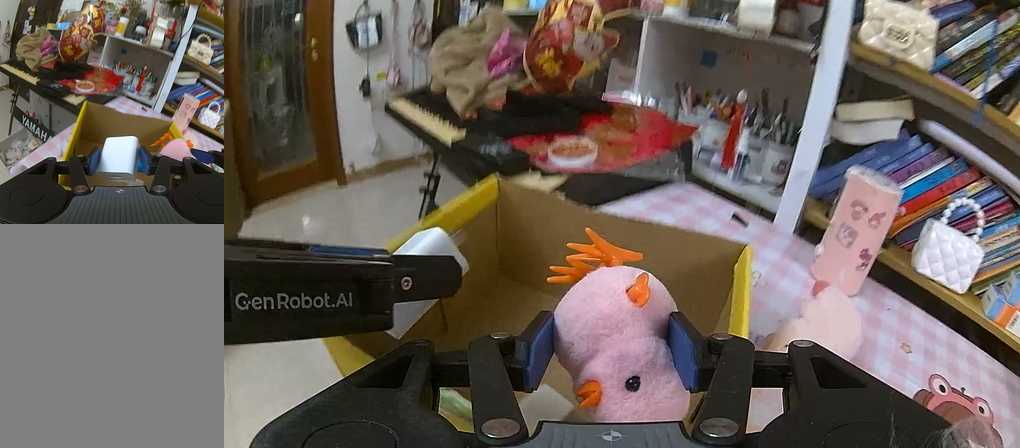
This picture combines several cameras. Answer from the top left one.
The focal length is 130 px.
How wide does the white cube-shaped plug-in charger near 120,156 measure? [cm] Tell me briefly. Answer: Width-wise, the white cube-shaped plug-in charger near 120,156 comes in at 3.9 cm.
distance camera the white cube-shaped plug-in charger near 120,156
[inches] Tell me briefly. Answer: The white cube-shaped plug-in charger near 120,156 appears at a camera distance of 5.2 in.
